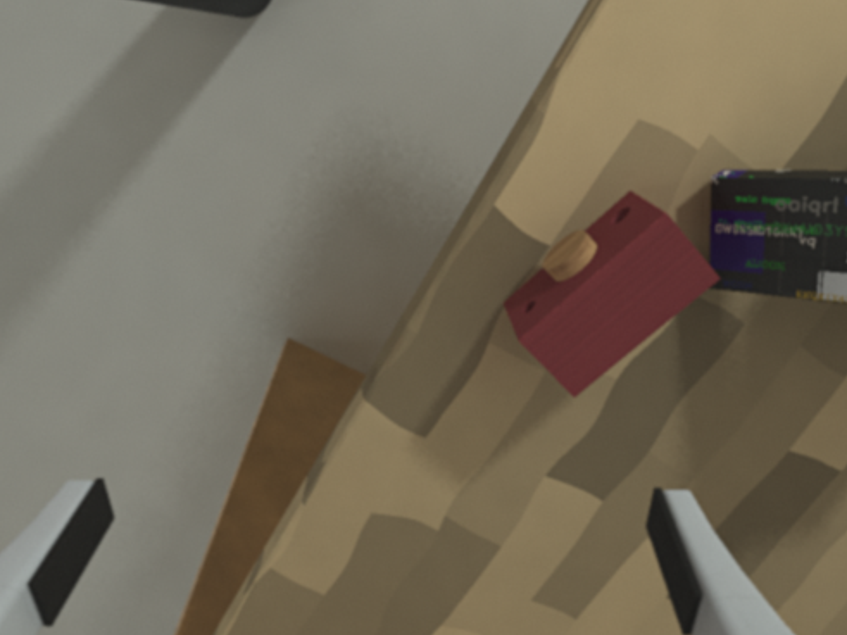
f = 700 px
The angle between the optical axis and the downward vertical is 21°.
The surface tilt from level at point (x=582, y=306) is 0°.
